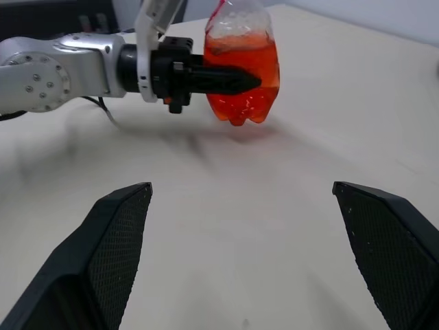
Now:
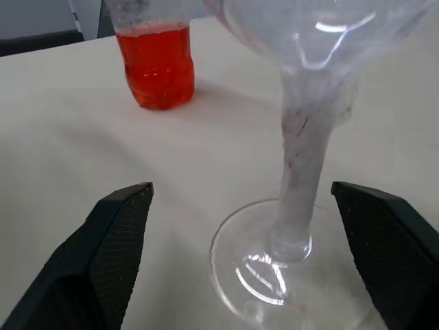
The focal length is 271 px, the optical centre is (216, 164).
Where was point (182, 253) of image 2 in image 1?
[224, 186]
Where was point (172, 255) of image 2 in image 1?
[219, 187]
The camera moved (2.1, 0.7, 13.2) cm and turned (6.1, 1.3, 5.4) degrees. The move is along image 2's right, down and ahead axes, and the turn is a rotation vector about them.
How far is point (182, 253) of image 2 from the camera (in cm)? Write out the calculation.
Same point in image 1: (224, 186)
Lens distortion: small
With the camera's turn undone = (224, 186) rotated by (-6.1, -1.3, -5.4) degrees = (221, 215)
Shift in x = 221 - 182 = 39 px
Pixels from centre = 221 - 216 = 5 px
Depth = (focal length * move right - pixels from centre * move ahead) / shift = (271 * 2.1 - 5 * 13.2) / 39 = (569.1 - 66) / 39 = 503.1 / 39 = 12.9 cm
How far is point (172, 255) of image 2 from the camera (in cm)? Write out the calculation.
Same point in image 1: (219, 187)
Lens distortion: small
With the camera's turn undone = (219, 187) rotated by (-6.1, -1.3, -5.4) degrees = (216, 216)
Shift in x = 216 - 172 = 44 px
Pixels from centre = 216 - 216 = 0 px
Depth = (focal length * move right - pixels from centre * move ahead) / shift = (271 * 2.1 - 0 * 13.2) / 44 = (569.1 - 0) / 44 = 569.1 / 44 = 12.9 cm
